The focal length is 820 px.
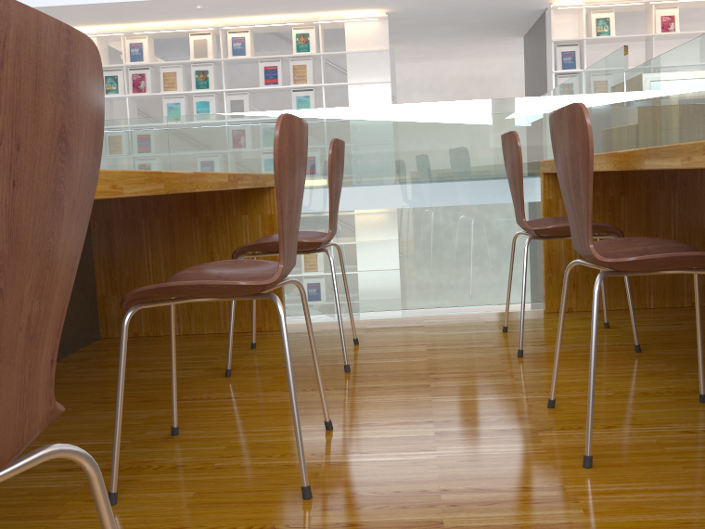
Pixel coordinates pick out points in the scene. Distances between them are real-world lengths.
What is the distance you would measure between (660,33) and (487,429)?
26.1 ft

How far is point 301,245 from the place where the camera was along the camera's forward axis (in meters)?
2.46

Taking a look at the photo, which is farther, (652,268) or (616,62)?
(616,62)

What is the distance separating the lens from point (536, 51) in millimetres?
9911

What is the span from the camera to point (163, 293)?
1.51 meters

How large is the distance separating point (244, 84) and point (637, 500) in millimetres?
10453

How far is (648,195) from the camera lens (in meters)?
3.19

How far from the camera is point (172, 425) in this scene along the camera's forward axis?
1917mm

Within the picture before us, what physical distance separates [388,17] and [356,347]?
7.08 meters

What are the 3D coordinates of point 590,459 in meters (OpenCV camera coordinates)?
(0.45, 0.37, 1.55)

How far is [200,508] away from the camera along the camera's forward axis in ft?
4.83

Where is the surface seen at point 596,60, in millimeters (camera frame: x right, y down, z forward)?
(3795, -3172, 12771)

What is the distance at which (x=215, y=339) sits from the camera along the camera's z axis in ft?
10.2

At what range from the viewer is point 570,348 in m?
2.60

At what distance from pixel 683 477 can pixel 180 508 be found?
0.91 metres

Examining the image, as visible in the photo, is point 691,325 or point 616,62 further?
point 616,62

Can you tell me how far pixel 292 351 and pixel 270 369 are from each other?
0.27m

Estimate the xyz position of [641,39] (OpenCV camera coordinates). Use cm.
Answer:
(315, -245, 891)

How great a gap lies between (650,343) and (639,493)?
4.19 ft

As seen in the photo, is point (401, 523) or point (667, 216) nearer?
point (401, 523)

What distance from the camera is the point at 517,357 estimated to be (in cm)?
251

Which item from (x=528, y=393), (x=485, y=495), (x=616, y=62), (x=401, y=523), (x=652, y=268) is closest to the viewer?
(x=401, y=523)

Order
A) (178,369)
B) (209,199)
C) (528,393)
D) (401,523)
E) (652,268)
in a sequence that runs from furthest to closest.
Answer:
(209,199) → (178,369) → (528,393) → (652,268) → (401,523)
